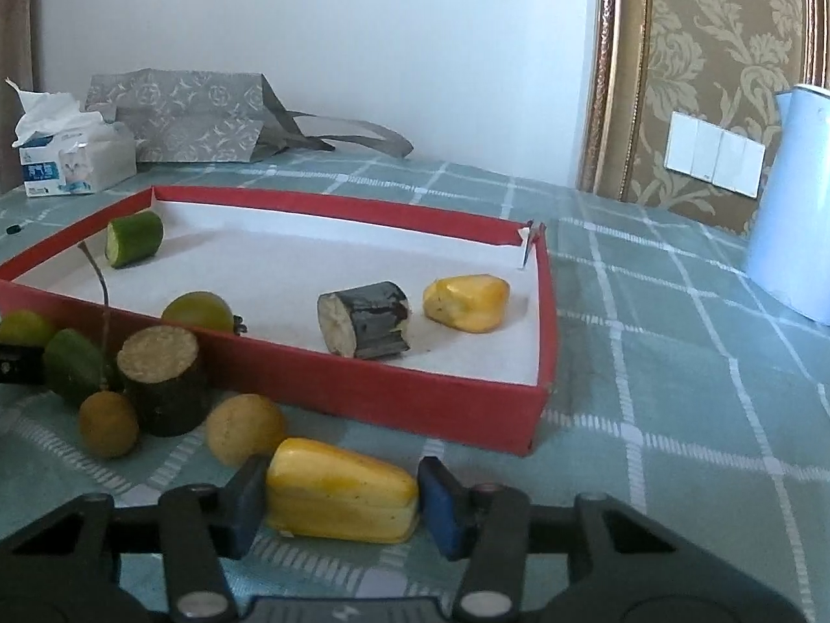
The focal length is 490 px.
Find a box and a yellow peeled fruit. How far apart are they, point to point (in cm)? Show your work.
Box: pixel (90, 160), depth ~ 47.6 cm
Yellow peeled fruit: pixel (468, 304), depth ~ 24.7 cm
Difference across the image ~ 40.8 cm
Depth difference = 47.6 - 24.7 = 22.9 cm
Straight-line distance = sqrt(difference across the image**2 + depth difference**2) = sqrt(40.8**2 + 22.9**2) = 46.8 cm
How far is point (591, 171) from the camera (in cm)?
60.6
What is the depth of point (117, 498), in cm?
15.9
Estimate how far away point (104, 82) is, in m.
0.556
